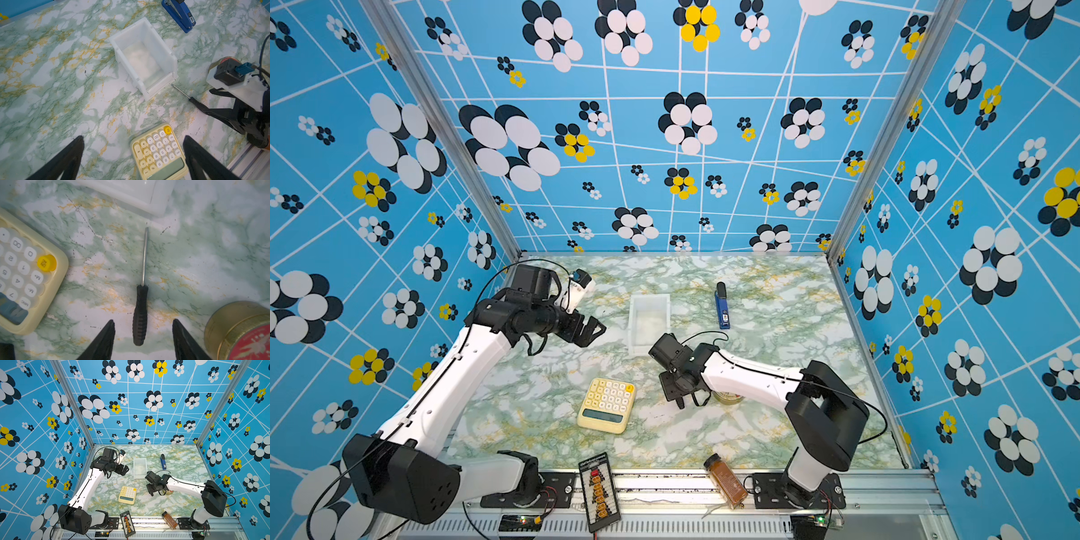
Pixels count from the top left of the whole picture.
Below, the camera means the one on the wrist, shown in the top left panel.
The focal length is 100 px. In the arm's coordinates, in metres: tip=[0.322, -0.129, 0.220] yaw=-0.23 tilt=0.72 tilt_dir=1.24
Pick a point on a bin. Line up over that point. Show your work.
Bin: pixel (123, 60)
Spot straight below the gripper: (124, 121)
Gap right in the picture ≈ -0.006 m
Gap up in the picture ≈ 0.137 m
Picture right, in the arm's axes = (cos(yaw), sin(yaw)) = (cos(-0.23), sin(-0.23)) = (0.974, -0.228)
Picture up, in the arm's axes = (-sin(yaw), cos(yaw)) = (0.228, 0.974)
Move = gap right · picture right + gap up · picture up = -0.006 · (0.974, -0.228) + 0.137 · (0.228, 0.974) = (0.025, 0.135) m
New position = tip + move = (0.322, -0.129) + (0.025, 0.135) = (0.347, 0.006) m
Distance to move = √(0.025² + 0.135²) = 0.137 m
Lined up before the move (within 0.02 m)? 0.137 ≥ 0.02, so no
